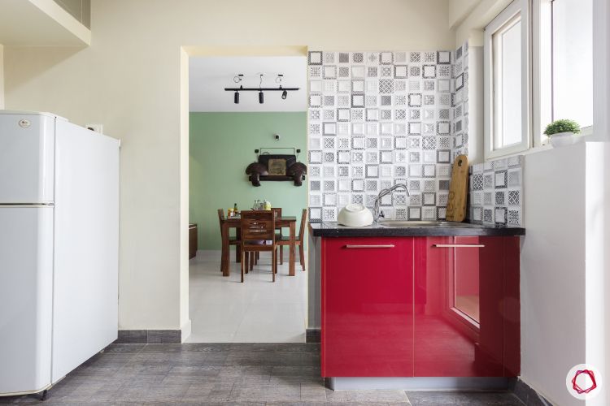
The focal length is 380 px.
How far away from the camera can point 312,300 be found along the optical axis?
2.73m

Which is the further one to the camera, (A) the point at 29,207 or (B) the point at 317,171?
(B) the point at 317,171

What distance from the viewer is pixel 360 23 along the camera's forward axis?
8.79 ft

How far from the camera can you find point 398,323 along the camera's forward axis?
77.3 inches

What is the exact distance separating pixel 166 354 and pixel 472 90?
105 inches

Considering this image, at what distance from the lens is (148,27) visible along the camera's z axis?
2672mm

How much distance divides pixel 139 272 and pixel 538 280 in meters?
2.44

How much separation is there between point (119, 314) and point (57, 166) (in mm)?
1207

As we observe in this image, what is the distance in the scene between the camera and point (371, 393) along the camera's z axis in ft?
6.53

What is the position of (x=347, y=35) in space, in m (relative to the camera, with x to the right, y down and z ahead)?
(0.30, -1.19, 2.68)

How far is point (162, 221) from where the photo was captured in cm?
266

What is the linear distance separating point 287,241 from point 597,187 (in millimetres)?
4070

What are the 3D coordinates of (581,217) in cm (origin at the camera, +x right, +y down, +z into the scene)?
(114, 6, 156)

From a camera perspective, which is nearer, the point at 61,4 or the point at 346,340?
the point at 346,340

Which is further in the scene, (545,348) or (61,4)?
(61,4)

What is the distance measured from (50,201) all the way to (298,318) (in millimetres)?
2092

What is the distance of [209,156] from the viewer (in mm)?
7105

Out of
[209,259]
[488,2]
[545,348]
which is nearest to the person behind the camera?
[545,348]

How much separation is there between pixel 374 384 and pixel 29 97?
296 cm

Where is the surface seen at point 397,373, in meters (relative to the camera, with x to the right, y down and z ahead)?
(0.48, 0.90, 1.98)

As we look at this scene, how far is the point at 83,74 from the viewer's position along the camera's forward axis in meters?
2.67

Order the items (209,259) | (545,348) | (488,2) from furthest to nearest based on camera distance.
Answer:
(209,259) > (488,2) > (545,348)

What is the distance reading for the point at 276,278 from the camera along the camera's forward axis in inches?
195
